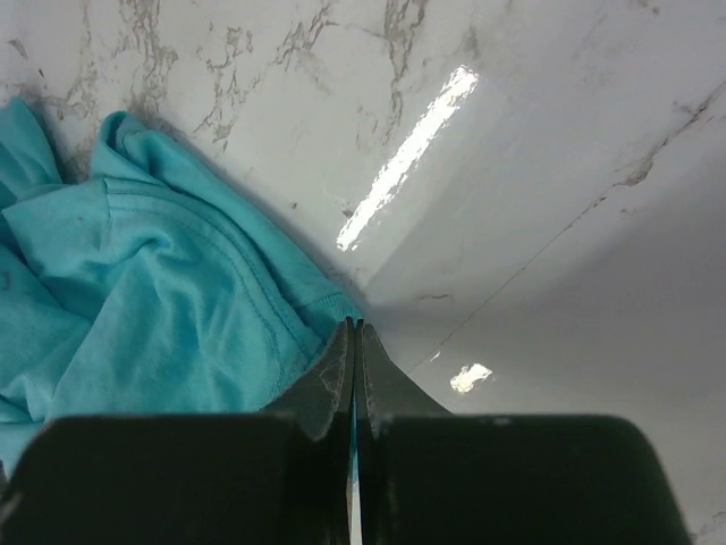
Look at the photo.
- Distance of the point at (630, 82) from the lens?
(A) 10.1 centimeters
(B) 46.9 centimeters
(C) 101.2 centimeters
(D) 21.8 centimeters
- (A)
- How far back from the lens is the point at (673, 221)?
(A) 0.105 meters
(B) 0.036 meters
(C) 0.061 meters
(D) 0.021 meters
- (A)
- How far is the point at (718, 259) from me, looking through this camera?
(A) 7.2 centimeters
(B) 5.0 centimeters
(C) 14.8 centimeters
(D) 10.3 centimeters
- (D)
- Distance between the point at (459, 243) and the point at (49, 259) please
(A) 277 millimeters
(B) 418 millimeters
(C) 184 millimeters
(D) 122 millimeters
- (C)
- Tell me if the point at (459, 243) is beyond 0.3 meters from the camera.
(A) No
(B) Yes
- (A)
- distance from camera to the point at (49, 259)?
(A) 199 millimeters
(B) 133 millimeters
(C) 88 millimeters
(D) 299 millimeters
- (A)
